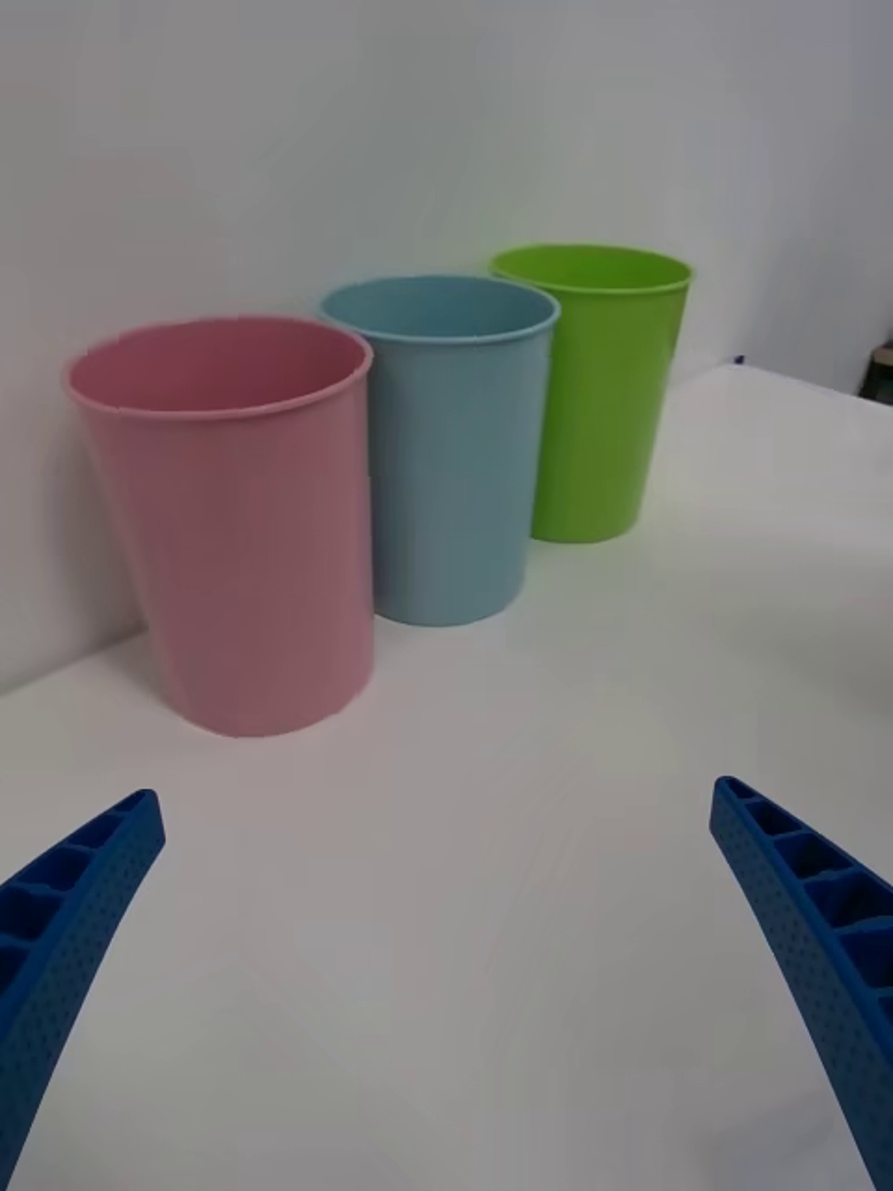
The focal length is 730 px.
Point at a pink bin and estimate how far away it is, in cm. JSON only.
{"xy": [240, 523], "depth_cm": 38.0}
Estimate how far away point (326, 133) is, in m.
0.479
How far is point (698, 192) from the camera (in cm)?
79.8
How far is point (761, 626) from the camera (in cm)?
56.8
